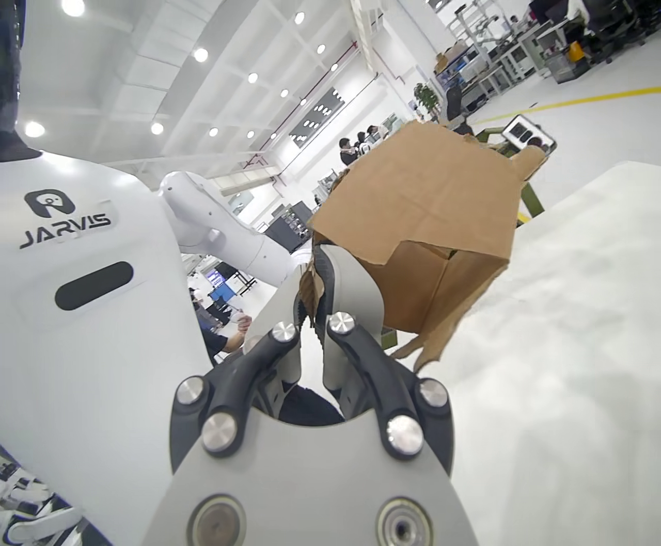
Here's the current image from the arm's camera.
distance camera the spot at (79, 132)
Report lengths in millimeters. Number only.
3294

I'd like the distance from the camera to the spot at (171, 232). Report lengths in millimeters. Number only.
317

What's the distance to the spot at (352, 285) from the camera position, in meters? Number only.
0.097

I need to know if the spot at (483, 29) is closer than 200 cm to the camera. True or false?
False

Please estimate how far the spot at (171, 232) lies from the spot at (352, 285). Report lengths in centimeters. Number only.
30.7

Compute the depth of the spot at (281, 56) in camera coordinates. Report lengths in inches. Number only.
194.2

